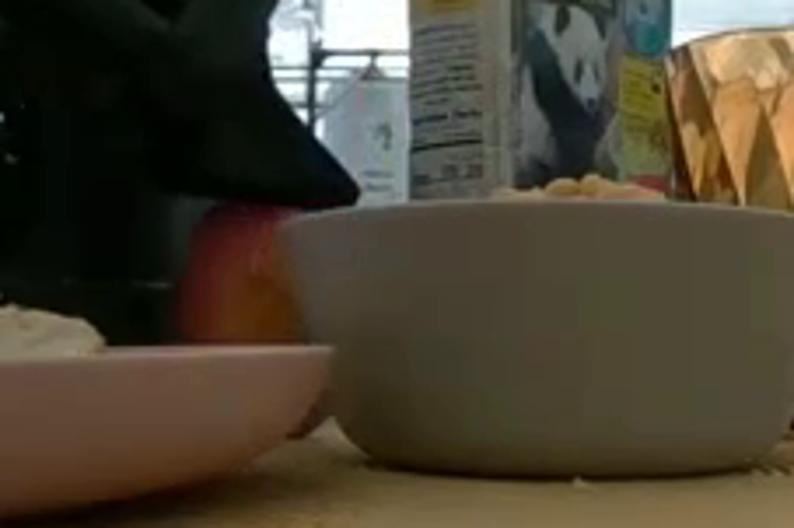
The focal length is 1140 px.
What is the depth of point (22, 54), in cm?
37.5
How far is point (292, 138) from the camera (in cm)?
42.3
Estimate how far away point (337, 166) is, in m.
0.438
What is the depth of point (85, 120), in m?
0.394
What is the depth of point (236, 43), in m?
0.334
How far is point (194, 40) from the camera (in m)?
0.327
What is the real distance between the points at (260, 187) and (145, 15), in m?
0.073
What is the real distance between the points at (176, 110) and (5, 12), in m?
0.068
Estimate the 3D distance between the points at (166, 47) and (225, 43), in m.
0.017
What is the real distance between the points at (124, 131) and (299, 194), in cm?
6.7
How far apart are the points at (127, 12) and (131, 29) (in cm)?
0.6
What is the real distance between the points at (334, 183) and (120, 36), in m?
0.095
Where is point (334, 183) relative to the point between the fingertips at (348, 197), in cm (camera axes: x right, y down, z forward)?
-0.3, -0.5, -1.2
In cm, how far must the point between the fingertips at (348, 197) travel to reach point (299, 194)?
2.5
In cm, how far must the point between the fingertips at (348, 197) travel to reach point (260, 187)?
4.0
